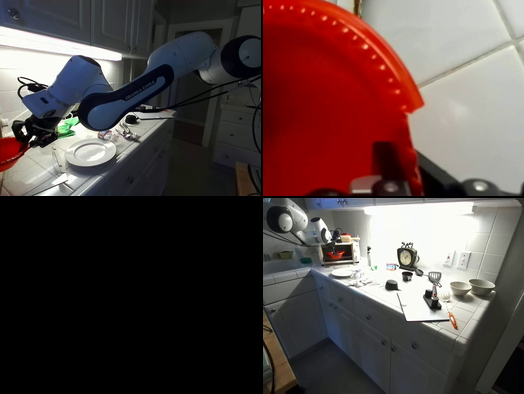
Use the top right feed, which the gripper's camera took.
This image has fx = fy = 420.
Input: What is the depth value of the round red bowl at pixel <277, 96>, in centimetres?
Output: 20.0 centimetres
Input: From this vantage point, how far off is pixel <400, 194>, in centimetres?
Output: 12.3 centimetres
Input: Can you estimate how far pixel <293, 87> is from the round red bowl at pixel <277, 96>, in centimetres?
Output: 1.1 centimetres
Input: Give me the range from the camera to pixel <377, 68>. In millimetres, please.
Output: 154 millimetres
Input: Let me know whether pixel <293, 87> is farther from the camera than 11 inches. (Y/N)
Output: N
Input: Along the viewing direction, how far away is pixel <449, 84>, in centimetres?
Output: 27.4 centimetres
